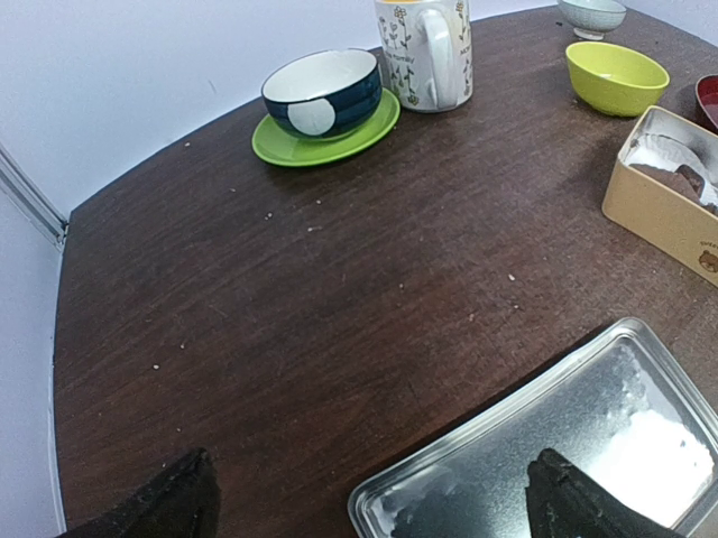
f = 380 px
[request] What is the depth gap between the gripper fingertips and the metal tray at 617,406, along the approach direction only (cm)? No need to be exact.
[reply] about 6 cm
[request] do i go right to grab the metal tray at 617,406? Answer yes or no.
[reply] yes
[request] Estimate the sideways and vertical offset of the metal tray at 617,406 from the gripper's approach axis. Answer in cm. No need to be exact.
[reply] 13 cm to the right, then 5 cm down
